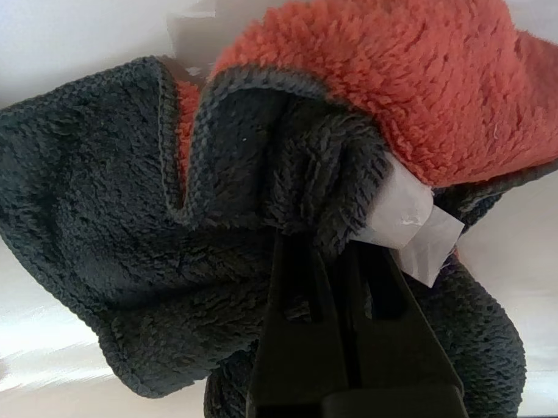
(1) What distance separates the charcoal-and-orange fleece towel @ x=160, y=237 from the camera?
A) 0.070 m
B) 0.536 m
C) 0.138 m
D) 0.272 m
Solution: C)
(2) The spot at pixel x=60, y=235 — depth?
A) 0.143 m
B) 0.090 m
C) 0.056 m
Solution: A)
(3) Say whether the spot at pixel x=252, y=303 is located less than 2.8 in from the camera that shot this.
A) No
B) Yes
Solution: A)
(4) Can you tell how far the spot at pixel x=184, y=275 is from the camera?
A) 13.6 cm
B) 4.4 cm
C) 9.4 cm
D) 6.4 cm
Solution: A)
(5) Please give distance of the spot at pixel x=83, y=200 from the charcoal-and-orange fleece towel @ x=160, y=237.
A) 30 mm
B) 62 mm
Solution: A)
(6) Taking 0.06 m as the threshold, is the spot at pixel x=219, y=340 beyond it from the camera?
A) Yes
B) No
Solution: A)
